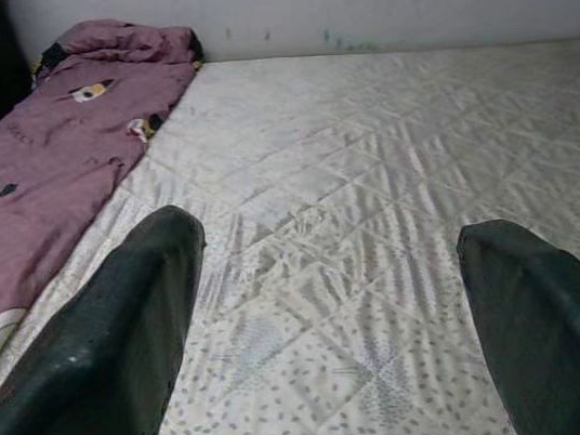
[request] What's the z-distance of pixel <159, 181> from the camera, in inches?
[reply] around 34.4 in
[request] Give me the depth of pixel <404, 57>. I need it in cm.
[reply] around 132.1 cm
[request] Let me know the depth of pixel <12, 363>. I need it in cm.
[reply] around 56.3 cm
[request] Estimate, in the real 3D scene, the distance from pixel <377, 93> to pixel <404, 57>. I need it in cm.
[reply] around 27.7 cm
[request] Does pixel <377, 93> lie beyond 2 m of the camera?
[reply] no
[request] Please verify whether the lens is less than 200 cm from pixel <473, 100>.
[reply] yes
